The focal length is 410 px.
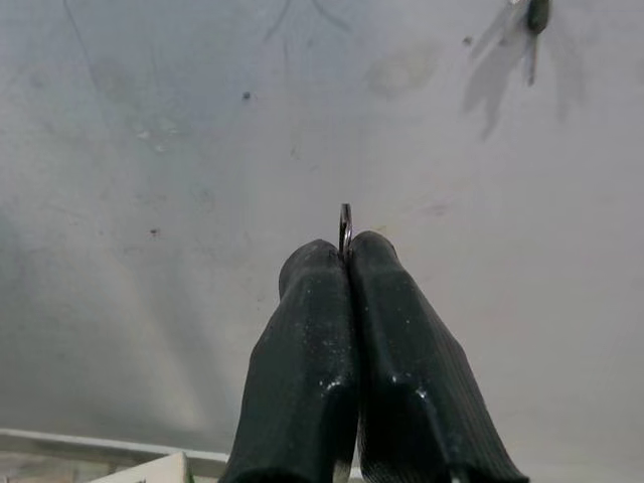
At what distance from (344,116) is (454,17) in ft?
0.482

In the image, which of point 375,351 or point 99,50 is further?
point 99,50

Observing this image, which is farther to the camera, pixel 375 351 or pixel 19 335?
pixel 19 335

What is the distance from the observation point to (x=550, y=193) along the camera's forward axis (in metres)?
0.466

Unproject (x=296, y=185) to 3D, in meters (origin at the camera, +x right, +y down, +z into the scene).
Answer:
(-0.025, -0.064, 0.523)

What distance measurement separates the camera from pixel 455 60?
1.361ft

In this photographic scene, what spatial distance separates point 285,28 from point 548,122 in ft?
0.976

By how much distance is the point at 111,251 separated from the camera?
0.652 meters

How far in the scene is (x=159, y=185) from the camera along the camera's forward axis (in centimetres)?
56.9

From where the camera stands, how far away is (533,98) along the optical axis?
0.418 m

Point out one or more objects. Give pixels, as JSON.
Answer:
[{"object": "thin metal key ring", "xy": [344, 222]}]

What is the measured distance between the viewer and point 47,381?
35.19 inches

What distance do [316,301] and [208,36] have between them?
1.535ft

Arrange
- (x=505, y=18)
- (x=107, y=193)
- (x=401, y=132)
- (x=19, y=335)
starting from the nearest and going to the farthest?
1. (x=505, y=18)
2. (x=401, y=132)
3. (x=107, y=193)
4. (x=19, y=335)

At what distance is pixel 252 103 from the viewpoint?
483 millimetres

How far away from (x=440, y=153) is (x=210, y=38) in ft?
0.950

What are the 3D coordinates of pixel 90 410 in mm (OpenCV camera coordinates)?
(-502, 390, 911)

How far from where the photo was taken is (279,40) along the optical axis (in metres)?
0.442
